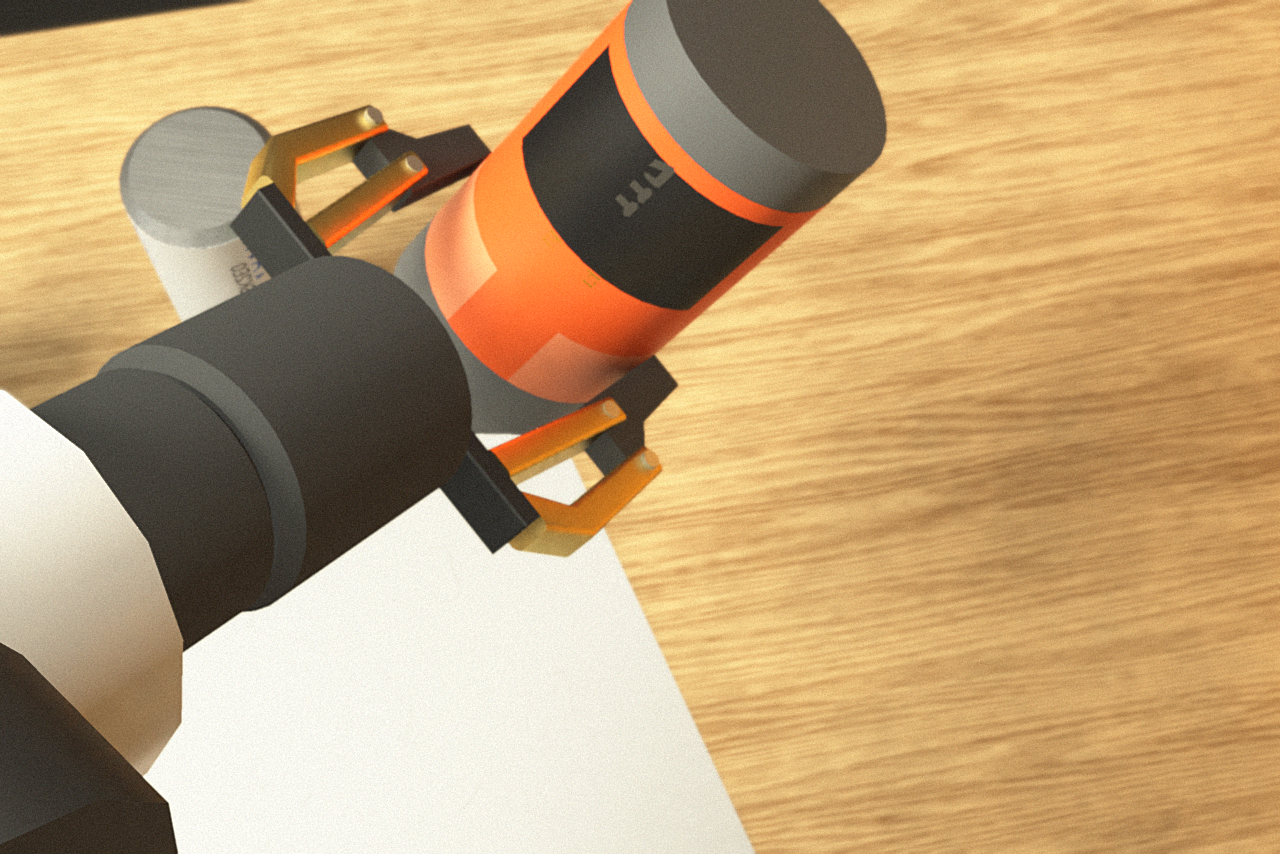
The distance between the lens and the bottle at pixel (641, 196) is 40 cm.
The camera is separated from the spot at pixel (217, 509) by 32 cm.
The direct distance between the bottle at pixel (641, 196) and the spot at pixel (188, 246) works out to 23 cm.
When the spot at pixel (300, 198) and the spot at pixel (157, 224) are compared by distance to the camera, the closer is the spot at pixel (157, 224).
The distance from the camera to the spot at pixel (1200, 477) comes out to 69 cm.
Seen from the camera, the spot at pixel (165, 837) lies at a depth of 27 cm.
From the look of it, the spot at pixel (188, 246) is 57 cm from the camera.
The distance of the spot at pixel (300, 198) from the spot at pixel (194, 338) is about 40 cm.
